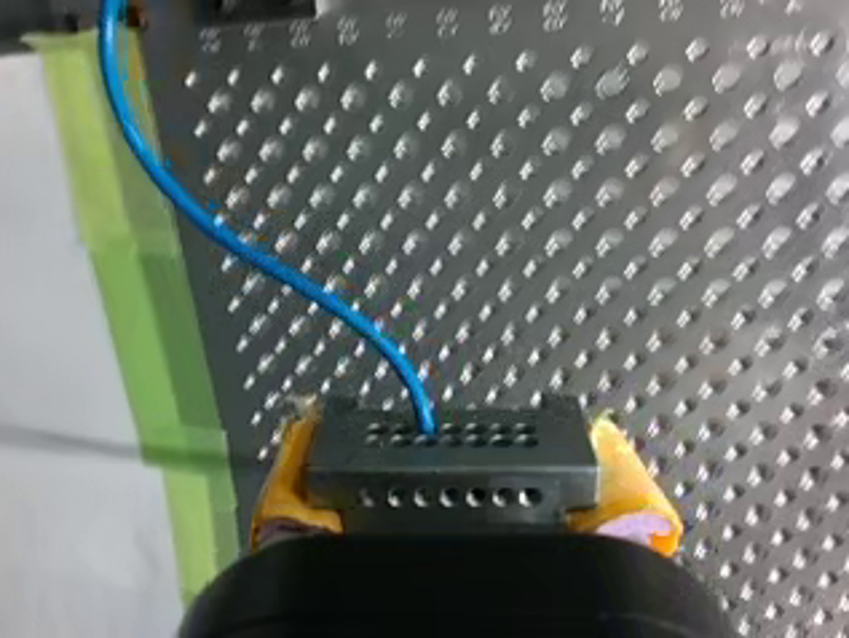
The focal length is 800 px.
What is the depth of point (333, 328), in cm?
36.5
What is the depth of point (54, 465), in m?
0.45
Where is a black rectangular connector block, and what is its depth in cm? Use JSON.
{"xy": [494, 475], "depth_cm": 10.8}
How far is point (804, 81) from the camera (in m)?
0.28
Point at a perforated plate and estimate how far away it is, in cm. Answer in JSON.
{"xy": [644, 197], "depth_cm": 30.5}
